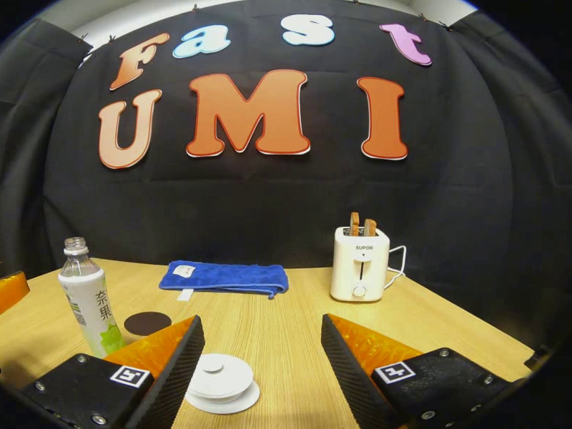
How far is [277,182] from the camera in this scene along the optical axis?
674mm

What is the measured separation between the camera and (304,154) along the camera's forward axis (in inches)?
26.05

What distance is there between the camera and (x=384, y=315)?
389 millimetres

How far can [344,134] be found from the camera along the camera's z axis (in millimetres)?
651

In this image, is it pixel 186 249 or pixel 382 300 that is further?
pixel 186 249

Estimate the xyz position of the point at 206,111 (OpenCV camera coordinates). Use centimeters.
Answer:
(-24.1, -37.8, 63.2)

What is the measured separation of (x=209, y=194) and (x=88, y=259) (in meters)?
0.512

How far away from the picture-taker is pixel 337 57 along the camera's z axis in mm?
606

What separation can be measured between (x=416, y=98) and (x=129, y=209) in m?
1.109

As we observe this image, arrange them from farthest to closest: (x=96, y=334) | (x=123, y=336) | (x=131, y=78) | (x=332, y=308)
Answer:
(x=131, y=78) > (x=332, y=308) > (x=123, y=336) > (x=96, y=334)

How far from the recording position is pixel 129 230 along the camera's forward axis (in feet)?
2.214

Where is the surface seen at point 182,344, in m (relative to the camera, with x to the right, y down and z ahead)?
(-0.053, 0.081, 0.096)

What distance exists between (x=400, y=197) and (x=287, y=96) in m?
0.506

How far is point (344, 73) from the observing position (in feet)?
2.021

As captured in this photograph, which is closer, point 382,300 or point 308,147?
point 382,300

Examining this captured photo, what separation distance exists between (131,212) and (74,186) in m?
0.354

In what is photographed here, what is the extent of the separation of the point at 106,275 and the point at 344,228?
0.731 metres

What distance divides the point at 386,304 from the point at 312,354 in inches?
9.46

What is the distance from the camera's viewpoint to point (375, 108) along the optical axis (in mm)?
626

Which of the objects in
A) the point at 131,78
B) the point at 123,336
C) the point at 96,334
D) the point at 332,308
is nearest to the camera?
the point at 96,334

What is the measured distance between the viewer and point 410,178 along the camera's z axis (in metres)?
0.669

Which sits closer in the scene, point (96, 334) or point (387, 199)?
point (96, 334)

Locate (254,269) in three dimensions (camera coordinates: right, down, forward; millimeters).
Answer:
(-85, 176, 618)
